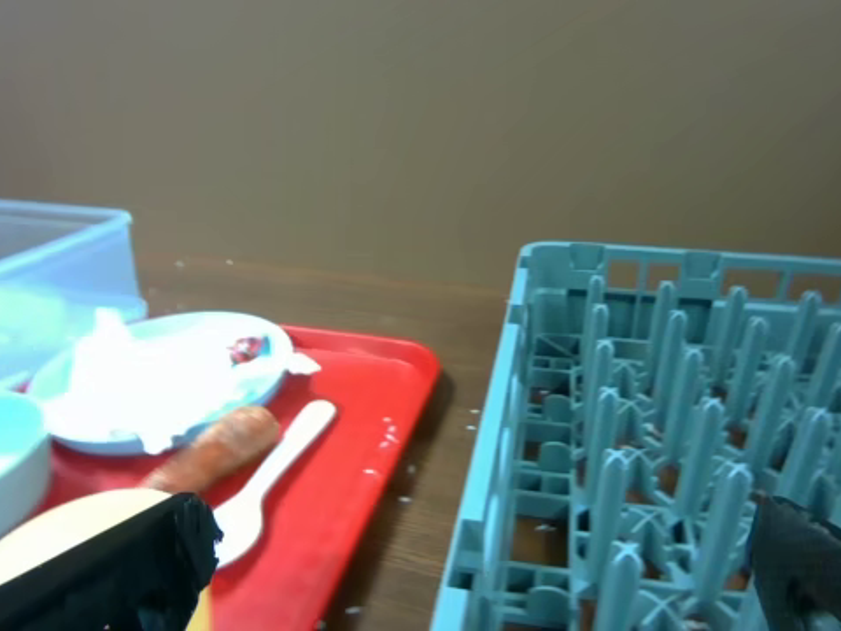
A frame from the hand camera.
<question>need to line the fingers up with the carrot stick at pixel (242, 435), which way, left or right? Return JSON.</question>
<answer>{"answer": "left"}</answer>
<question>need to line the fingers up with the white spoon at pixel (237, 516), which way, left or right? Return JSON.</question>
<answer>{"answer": "left"}</answer>
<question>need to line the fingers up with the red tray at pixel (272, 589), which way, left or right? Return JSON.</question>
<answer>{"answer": "left"}</answer>
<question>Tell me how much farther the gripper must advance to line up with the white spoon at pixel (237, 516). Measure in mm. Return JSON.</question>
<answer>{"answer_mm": 169}</answer>
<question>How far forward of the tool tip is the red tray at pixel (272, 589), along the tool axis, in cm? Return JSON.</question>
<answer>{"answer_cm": 13.1}</answer>
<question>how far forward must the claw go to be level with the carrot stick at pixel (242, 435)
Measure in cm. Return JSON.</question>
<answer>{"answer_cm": 21.5}</answer>
